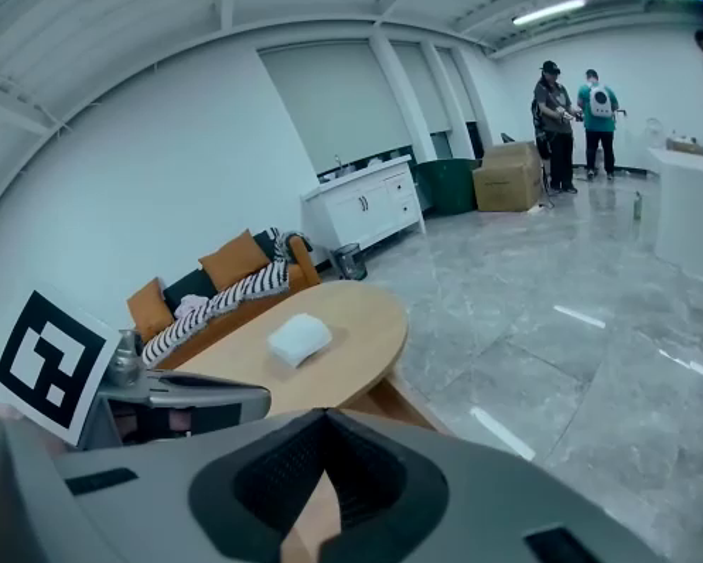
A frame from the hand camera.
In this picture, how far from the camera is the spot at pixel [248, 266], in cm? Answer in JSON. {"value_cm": 170}
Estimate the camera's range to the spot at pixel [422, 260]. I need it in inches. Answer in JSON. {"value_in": 66}
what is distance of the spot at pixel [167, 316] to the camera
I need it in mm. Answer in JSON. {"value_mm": 1407}
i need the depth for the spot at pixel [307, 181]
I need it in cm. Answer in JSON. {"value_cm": 206}
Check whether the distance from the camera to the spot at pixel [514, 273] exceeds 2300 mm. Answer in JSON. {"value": false}
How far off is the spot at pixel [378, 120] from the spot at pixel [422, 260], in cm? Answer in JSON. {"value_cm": 202}
